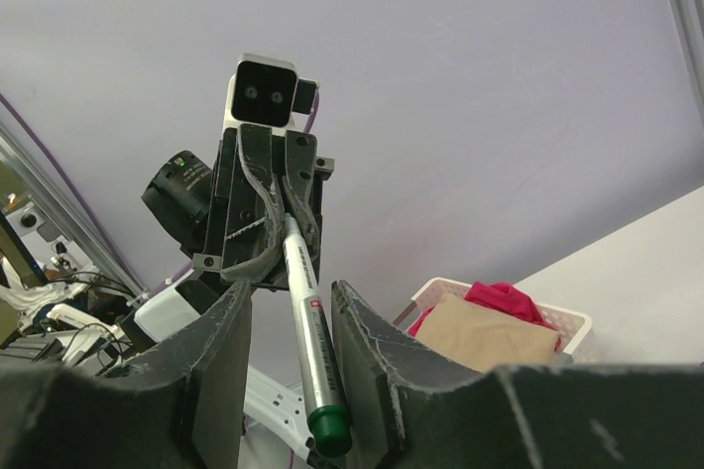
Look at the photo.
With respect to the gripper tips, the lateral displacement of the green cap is 1.0 centimeters to the right.
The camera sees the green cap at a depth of 10.7 centimeters.
